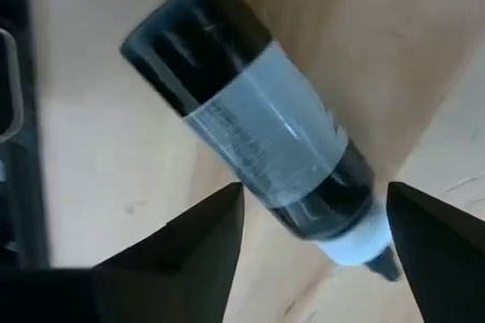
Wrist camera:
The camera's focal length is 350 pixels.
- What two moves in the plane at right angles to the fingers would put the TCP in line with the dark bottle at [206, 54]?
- left by 29 mm, then up by 45 mm
